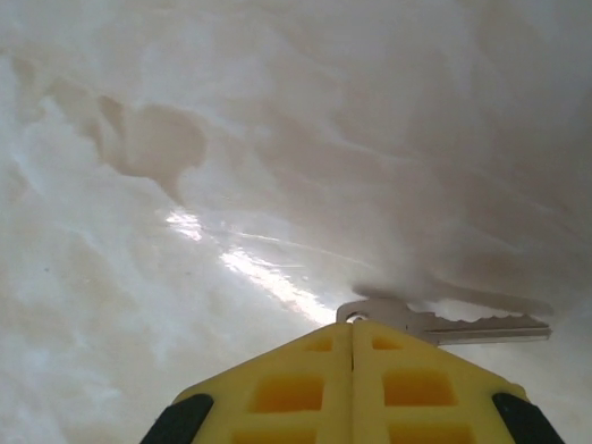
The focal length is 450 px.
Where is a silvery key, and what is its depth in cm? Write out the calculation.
Position in the image: (459, 326)
Edge pixels: (337, 311), (546, 338)
Apparent span = sqrt((546 - 337)^2 + (338 - 311)^2) = 211 px
True span: about 5.6 cm
Distance = focal length * true span / apparent span = 450 * 5.6 / 211 = 11.9 cm
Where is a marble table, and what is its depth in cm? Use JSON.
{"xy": [330, 69], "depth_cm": 11.8}
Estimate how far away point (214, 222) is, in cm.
13.4
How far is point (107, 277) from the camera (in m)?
0.15
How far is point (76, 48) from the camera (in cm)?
13.8
